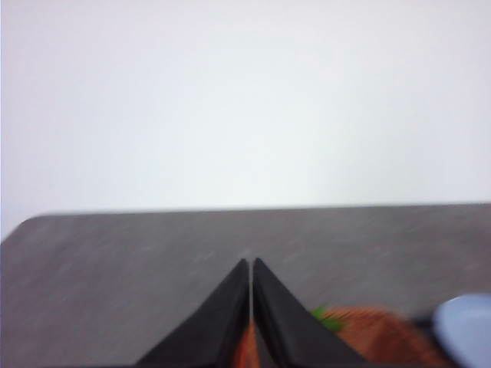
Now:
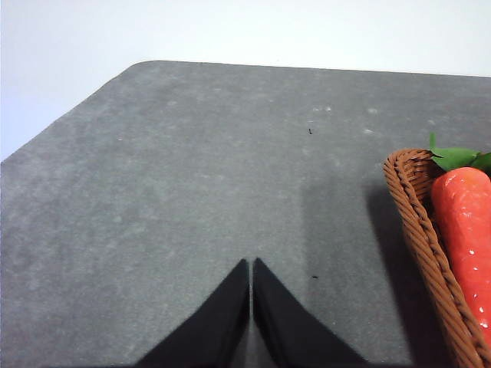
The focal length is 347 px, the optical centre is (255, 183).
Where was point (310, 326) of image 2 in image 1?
on the gripper
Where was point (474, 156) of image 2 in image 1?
hidden
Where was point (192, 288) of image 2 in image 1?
out of view
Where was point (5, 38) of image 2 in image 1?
out of view
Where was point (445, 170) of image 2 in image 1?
hidden
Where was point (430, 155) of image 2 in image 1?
hidden
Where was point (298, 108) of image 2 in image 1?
[178, 260]
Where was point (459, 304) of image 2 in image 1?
out of view
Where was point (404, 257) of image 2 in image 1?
out of view
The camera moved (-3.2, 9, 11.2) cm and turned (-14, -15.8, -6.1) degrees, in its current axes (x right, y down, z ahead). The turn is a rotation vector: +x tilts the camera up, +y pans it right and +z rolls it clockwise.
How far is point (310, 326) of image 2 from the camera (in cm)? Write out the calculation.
In image 1: it moves with the camera, so can't triangulate
Depth ≈ 8.2 cm
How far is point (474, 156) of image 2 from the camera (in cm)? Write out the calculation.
In image 1: hidden, so can't triangulate
Depth ≈ 28.9 cm
